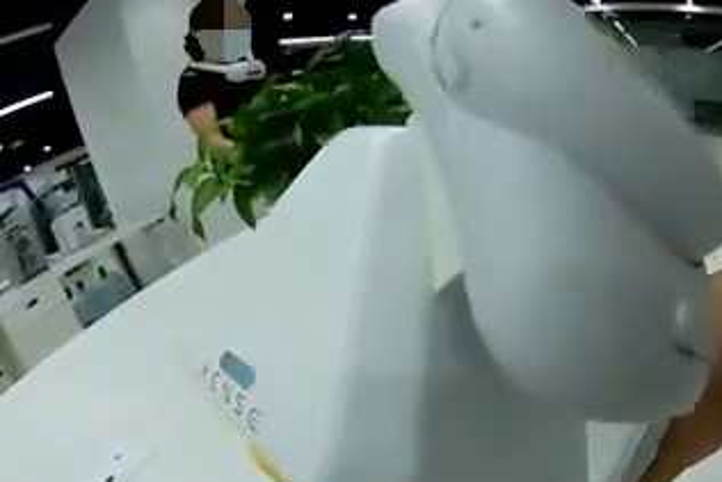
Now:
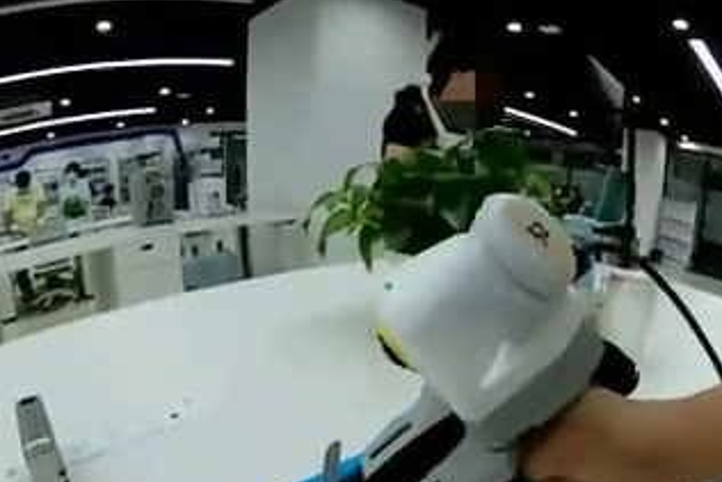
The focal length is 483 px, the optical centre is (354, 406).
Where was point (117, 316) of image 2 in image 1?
[25, 384]
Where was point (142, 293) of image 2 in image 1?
[44, 349]
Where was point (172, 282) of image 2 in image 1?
[68, 326]
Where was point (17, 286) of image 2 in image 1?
out of view
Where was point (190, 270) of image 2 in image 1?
[82, 307]
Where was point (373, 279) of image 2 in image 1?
[265, 242]
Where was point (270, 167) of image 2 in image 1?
[124, 177]
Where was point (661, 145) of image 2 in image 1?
hidden
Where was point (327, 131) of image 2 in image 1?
[167, 119]
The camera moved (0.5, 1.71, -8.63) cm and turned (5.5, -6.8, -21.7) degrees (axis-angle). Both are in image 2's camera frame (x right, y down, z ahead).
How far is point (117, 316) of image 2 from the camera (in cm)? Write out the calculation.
In image 1: (25, 384)
Lens distortion: too large to triangulate
Depth by eye: about 90.0 cm
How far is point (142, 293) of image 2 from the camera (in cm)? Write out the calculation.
In image 1: (44, 349)
Lens distortion: too large to triangulate
Depth by eye: about 230.9 cm
